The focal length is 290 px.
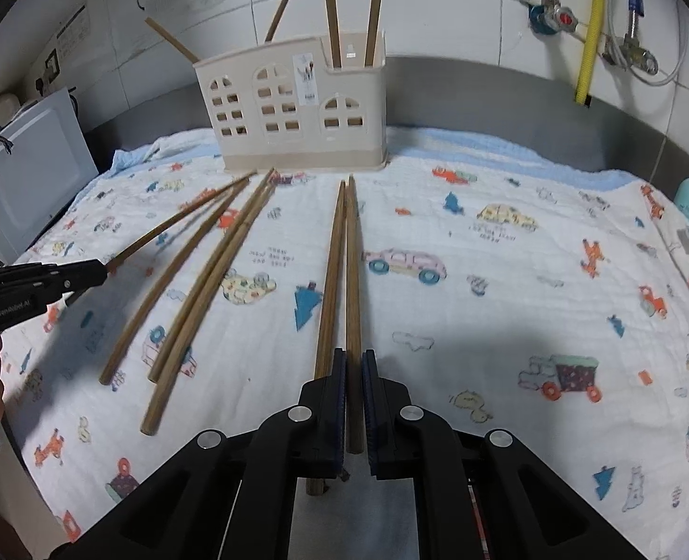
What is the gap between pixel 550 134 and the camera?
0.284 m

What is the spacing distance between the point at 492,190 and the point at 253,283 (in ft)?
0.750

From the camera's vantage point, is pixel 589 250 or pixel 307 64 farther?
pixel 307 64

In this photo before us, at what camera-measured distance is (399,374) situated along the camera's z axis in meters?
0.137

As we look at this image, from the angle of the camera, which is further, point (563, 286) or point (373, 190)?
point (373, 190)

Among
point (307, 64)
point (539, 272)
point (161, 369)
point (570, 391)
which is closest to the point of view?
point (570, 391)

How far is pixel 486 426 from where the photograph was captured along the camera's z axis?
0.112 metres

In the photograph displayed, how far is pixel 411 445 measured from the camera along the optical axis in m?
0.068

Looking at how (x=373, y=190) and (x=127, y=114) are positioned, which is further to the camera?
(x=127, y=114)

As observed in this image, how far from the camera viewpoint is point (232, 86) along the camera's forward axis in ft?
0.749

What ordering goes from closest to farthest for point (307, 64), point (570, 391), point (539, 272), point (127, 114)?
point (570, 391), point (539, 272), point (307, 64), point (127, 114)

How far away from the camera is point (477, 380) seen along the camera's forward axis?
0.425 ft

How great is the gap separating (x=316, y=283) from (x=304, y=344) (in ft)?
0.140

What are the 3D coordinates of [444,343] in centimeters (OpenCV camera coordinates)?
(5.3, 3.4, 14.6)

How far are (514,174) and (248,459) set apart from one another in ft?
1.114

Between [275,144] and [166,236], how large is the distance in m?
0.144

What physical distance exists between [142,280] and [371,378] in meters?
0.211

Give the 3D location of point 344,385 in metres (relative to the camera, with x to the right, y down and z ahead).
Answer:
(0.000, 0.038, 0.100)

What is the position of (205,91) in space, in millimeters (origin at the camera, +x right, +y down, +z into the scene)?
(-150, -203, 239)

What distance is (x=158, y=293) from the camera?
7.41 inches

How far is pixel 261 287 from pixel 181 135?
1.267ft

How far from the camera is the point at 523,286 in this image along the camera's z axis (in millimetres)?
166

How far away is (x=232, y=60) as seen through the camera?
0.671ft
